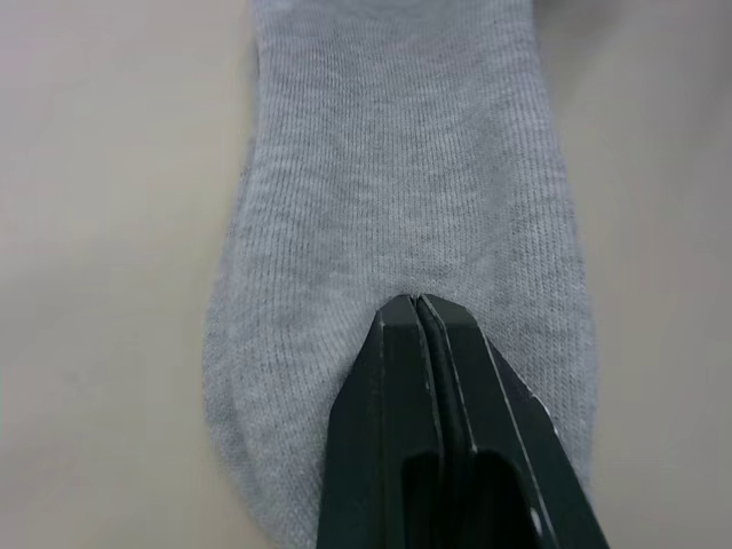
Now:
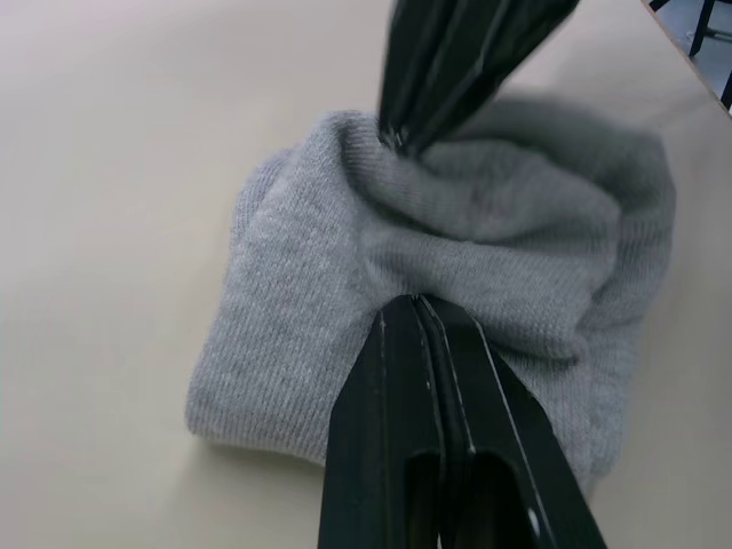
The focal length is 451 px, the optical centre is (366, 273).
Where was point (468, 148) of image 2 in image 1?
out of view
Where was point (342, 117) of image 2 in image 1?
out of view
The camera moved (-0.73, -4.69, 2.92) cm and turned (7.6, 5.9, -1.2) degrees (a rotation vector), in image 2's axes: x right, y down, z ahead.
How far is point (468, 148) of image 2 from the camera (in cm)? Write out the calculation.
Same point in image 1: out of view, so can't triangulate
Depth: about 10.3 cm
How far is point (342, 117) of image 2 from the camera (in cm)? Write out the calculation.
Same point in image 1: out of view, so can't triangulate
Depth: about 10.3 cm
